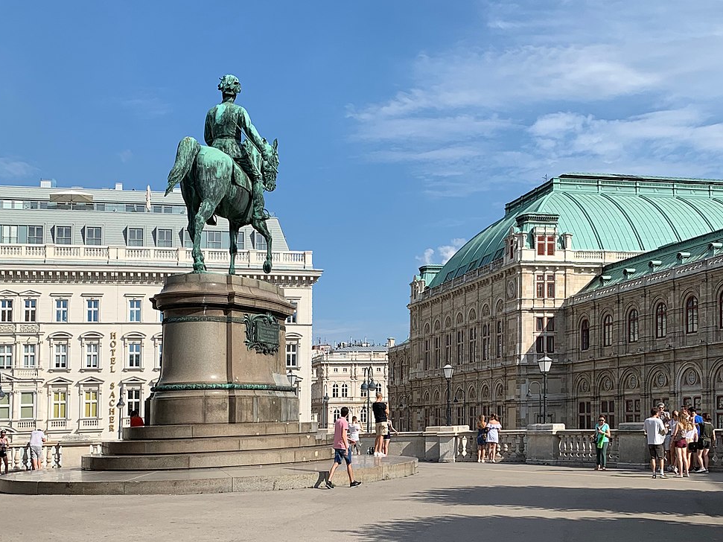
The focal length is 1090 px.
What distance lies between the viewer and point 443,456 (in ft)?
129

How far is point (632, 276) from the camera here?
7969 cm

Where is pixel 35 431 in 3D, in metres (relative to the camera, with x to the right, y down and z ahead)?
(-9.86, 4.85, 32.78)

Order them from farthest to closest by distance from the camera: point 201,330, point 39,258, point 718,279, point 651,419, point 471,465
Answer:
point 39,258 → point 718,279 → point 471,465 → point 651,419 → point 201,330

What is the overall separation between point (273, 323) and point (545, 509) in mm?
8807

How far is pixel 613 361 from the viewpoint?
77619 mm

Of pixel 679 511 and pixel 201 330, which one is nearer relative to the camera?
pixel 679 511

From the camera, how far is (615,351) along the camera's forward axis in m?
77.6

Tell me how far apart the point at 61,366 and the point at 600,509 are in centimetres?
6664

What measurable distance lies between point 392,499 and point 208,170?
30.9 feet

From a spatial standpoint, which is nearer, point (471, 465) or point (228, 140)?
point (228, 140)

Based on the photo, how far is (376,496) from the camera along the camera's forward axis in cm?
1961

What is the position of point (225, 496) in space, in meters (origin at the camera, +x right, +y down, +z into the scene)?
(-2.38, 3.97, 19.06)

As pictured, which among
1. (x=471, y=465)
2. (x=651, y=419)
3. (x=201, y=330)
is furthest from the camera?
(x=471, y=465)

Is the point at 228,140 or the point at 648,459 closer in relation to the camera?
the point at 228,140

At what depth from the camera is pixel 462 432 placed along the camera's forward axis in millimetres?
43638

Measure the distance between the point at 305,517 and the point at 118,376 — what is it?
214 feet

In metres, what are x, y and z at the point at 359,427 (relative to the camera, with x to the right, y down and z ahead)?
(-0.08, 5.41, 37.47)

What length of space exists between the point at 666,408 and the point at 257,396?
1989 inches

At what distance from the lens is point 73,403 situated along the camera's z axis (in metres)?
78.4

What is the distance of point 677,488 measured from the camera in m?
22.8

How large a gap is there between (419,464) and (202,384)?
1527 cm

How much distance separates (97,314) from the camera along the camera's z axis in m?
79.8
